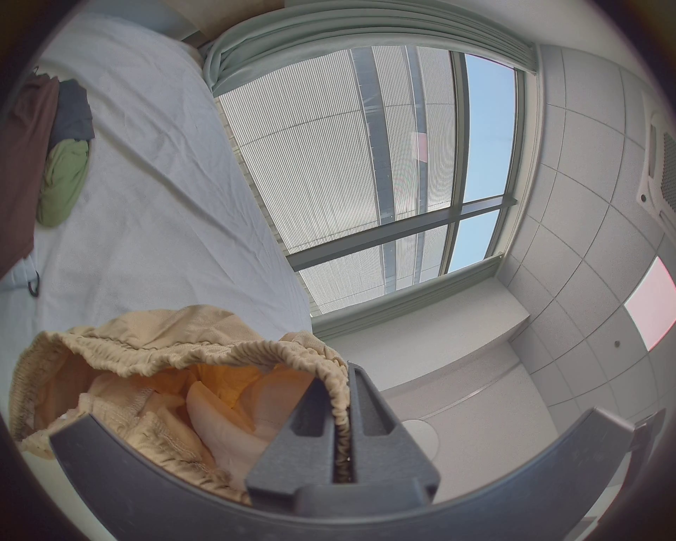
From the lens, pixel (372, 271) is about 1.77 m away.
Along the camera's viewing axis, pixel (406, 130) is 1.02 m out.
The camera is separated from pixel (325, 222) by 1.41 m.
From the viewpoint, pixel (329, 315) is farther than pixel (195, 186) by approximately 1.49 m.
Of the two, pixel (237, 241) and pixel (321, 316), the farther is pixel (321, 316).
